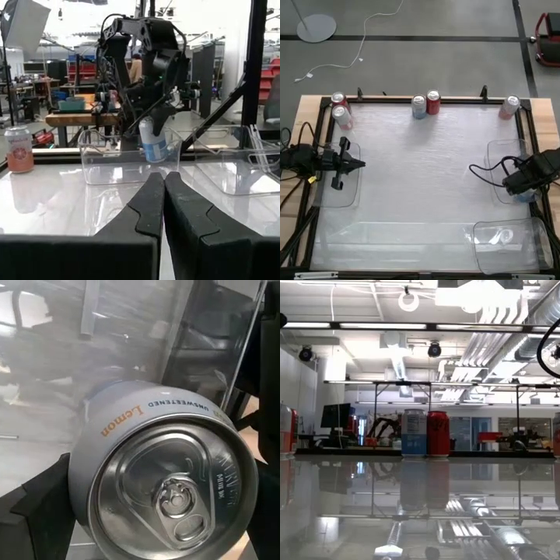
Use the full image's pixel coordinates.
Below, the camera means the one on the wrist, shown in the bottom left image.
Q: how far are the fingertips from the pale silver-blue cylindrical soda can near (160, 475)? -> 1.1 in
